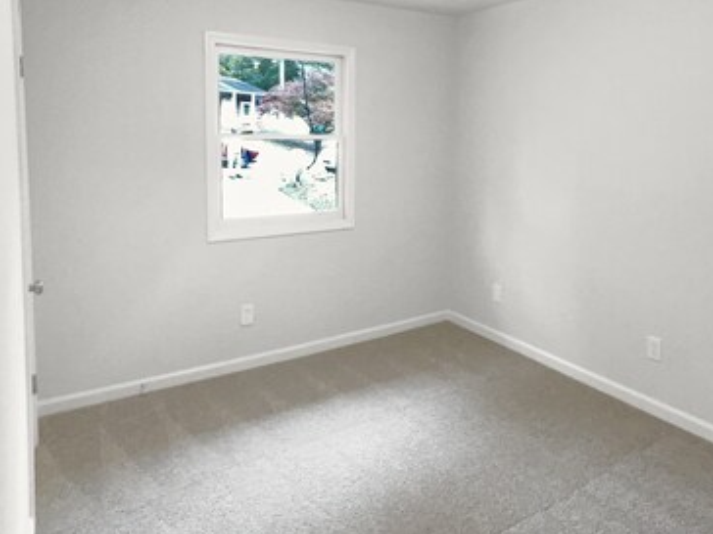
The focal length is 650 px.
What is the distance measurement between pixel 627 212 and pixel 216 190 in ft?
8.01

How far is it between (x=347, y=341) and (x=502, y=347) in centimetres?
113

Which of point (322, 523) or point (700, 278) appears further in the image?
point (700, 278)

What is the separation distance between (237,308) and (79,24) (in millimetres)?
1817

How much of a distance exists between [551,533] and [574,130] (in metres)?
2.42

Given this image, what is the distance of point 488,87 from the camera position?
181 inches

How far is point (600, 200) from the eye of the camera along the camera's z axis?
12.3 feet

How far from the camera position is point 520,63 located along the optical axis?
14.1ft

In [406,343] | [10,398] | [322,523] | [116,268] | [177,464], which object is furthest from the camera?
[406,343]

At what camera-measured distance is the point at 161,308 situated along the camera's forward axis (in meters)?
4.02

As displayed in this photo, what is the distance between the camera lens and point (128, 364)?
3.94 metres

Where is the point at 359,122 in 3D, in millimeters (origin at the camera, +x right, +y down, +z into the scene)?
(34, -1004, 4568)

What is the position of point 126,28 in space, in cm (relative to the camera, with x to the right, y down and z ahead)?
(-122, -128, 366)

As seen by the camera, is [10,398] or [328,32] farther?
[328,32]

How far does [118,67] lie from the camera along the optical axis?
3658 millimetres

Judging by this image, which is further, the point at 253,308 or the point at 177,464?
the point at 253,308

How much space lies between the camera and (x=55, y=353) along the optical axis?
12.2ft

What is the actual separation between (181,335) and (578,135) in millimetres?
2715

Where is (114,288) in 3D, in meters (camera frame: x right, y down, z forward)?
(-1.35, 0.12, 3.85)

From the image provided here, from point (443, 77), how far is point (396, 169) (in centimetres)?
80

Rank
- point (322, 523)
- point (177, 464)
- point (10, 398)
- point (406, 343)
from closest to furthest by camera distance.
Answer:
1. point (10, 398)
2. point (322, 523)
3. point (177, 464)
4. point (406, 343)

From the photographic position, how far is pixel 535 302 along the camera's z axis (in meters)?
4.35

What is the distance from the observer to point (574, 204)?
3.95m
